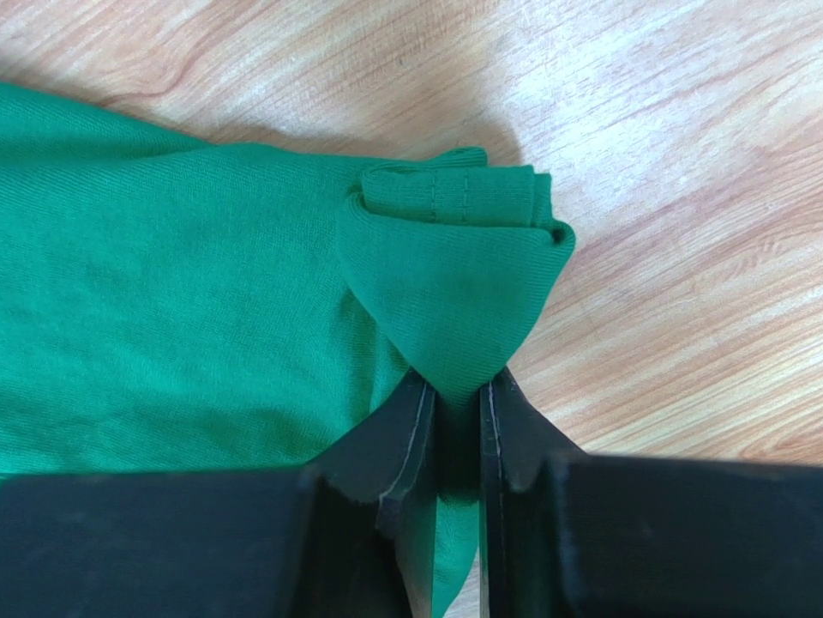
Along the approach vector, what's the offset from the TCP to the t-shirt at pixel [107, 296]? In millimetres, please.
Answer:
9 millimetres.
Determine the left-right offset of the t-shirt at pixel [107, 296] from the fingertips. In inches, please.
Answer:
3.5 inches left.
